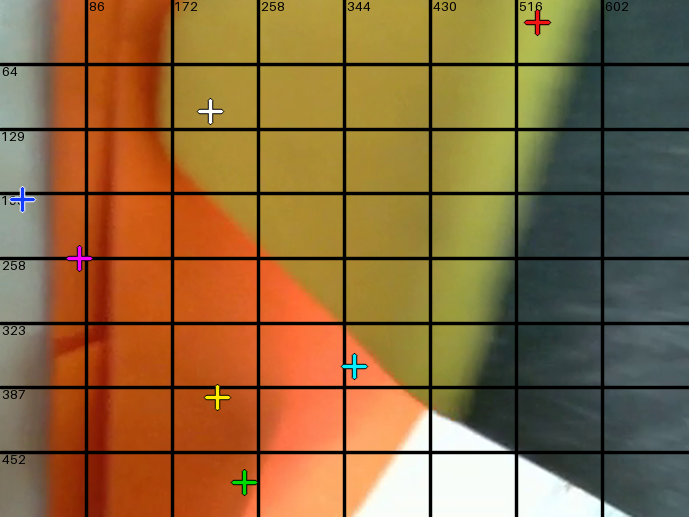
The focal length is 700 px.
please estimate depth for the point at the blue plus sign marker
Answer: Maybe 68 millimeters.
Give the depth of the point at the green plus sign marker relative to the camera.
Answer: 99 millimeters, roughly.
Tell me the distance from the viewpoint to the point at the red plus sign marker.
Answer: The camera is 42 millimeters from the point at the red plus sign marker.
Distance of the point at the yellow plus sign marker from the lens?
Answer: Maybe 91 millimeters.
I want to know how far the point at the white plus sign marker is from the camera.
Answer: Its depth is about 65 millimeters.
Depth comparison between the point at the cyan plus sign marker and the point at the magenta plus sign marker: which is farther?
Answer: That's the point at the cyan plus sign marker.
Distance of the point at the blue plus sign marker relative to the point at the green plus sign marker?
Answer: Roughly 52 millimeters in a straight line.
